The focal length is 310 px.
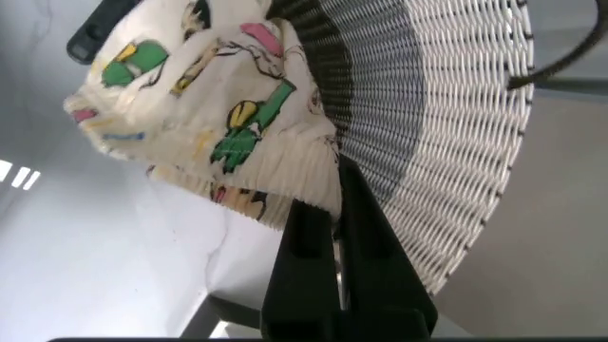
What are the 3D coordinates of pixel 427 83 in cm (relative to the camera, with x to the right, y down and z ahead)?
(17.7, -12.3, 43.8)

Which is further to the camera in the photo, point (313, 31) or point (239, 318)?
point (239, 318)

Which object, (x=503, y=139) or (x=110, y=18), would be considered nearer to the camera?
(x=503, y=139)

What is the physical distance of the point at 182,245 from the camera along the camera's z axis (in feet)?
2.190

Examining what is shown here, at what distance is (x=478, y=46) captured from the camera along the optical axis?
1.169 feet

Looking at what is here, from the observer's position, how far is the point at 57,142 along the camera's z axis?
50.1 cm

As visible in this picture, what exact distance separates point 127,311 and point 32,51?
19.99 inches

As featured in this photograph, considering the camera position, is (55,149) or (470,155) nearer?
(470,155)

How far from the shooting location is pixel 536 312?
30.80 inches

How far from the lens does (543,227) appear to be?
2.759 ft

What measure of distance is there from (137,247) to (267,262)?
31.6 centimetres

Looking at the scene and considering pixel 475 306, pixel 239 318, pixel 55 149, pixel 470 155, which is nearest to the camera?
pixel 470 155

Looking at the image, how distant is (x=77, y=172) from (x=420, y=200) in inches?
22.48

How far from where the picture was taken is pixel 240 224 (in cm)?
73.1

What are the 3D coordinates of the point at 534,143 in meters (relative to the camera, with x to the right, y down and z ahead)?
(0.708, -0.077, 0.933)

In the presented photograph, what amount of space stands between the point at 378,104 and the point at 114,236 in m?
0.549

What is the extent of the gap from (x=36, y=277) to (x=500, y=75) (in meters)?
0.781

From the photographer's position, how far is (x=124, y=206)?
584 millimetres

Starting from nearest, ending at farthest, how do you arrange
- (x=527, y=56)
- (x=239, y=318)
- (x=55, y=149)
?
(x=527, y=56) < (x=55, y=149) < (x=239, y=318)

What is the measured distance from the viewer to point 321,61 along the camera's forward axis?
579 millimetres

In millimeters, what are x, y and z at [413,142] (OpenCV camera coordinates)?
(173, -43, 480)

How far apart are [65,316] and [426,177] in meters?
0.699

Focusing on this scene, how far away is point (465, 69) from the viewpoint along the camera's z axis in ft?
1.254
